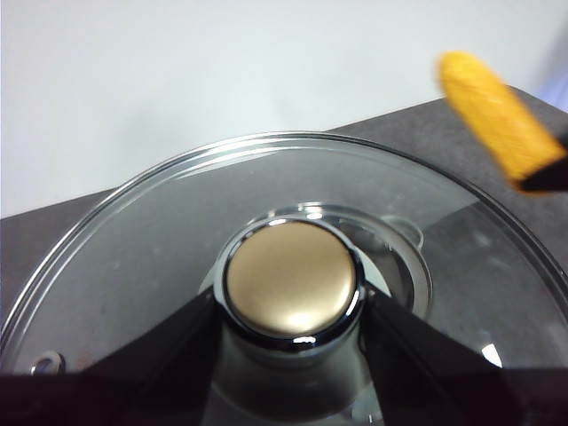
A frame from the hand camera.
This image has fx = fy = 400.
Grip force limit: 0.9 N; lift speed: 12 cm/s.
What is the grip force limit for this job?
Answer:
The grip force limit is 0.9 N.
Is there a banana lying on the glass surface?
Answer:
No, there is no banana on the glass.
Next, the distance between the knob located at (291,278) and pixel (404,136). [centimetres] Return JSON.
Answer:
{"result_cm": 89}
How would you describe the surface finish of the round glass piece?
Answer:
Smooth, clear and shiny
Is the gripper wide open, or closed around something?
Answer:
The gripper appears closed around the round knob.
